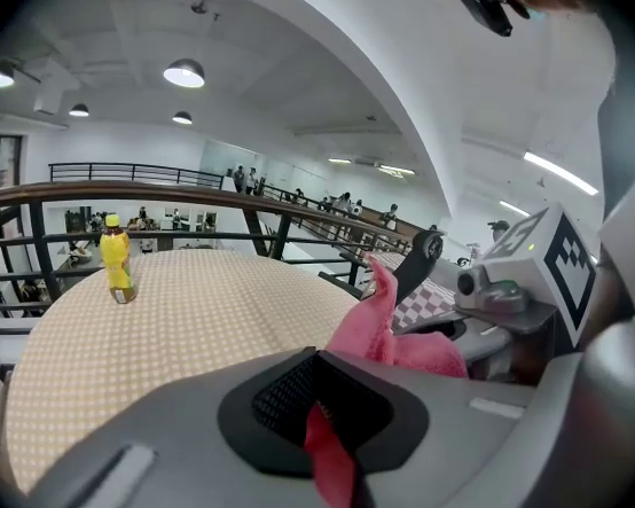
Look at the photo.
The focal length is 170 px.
Which one's nearer, the spot at x=227, y=266 or the spot at x=292, y=166? Reply in plain English.
Between the spot at x=227, y=266 and the spot at x=292, y=166, the lens is nearest to the spot at x=227, y=266.

Where along the depth axis is the spot at x=443, y=273, counting from the camera? Reply in plain English.
The camera sees the spot at x=443, y=273 at a depth of 5.3 ft.

Which one is less deep in the scene, the spot at x=428, y=125 or the spot at x=452, y=248? Reply in plain English.
Comparing how far the spot at x=428, y=125 and the spot at x=452, y=248 are from the camera, the nearer is the spot at x=428, y=125.

Does the spot at x=208, y=169 or the spot at x=209, y=119 sit farther from the camera? Reply in plain English.
Comparing how far the spot at x=208, y=169 and the spot at x=209, y=119 are from the camera, the farther is the spot at x=208, y=169.

Taking depth into account, what's the distance between the spot at x=208, y=169 and the spot at x=452, y=248? Reply in plain English.
From the spot at x=208, y=169 to the spot at x=452, y=248 it is 32.6 ft.

